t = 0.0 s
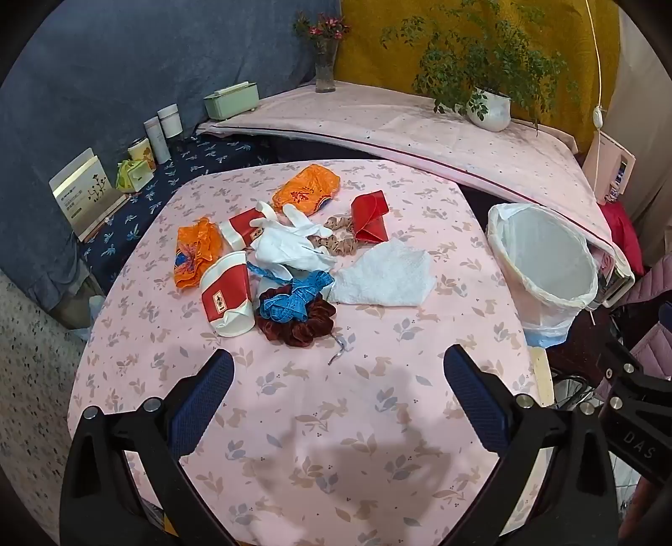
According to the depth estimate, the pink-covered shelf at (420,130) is six hundred eight millimetres from the camera.
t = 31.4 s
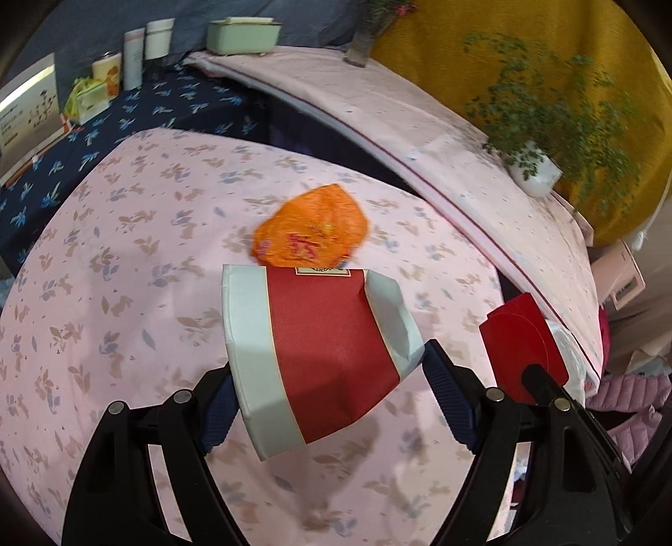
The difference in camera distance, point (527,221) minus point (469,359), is two hundred eleven millimetres.
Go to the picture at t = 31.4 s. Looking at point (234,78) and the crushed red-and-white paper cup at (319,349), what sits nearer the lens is the crushed red-and-white paper cup at (319,349).
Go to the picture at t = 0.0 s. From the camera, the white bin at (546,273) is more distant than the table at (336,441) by two hundred thirty-three millimetres.
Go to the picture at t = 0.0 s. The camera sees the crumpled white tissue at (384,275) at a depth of three hundred twenty-two millimetres.
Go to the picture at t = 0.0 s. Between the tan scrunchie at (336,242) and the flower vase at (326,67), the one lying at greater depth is the flower vase.
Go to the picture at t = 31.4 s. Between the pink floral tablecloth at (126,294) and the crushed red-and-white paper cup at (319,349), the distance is two hundred nine millimetres.
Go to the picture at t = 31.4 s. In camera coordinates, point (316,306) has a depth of one hundred thirteen millimetres.
